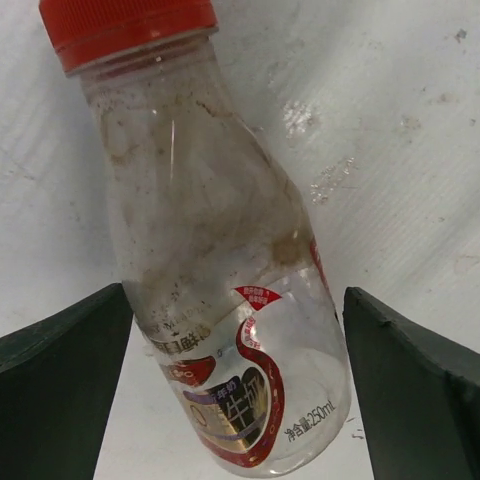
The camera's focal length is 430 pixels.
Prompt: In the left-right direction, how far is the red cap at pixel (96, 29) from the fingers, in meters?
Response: Left 0.027 meters

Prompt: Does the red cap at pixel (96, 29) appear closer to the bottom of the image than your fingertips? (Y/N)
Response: N

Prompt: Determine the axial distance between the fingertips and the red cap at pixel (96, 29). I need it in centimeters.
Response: 1.0 centimeters

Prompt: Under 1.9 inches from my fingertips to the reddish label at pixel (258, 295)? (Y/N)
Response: Y

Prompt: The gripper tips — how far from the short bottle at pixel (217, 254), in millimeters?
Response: 42 millimeters

